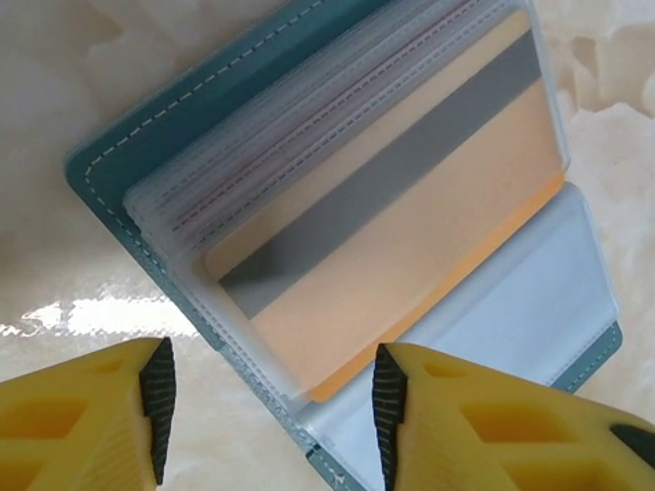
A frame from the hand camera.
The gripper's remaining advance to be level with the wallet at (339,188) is 1.1 inches.
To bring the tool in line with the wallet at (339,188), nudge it right.
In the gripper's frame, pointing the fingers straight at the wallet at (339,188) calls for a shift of 0.5 inches right and 0.8 inches up.
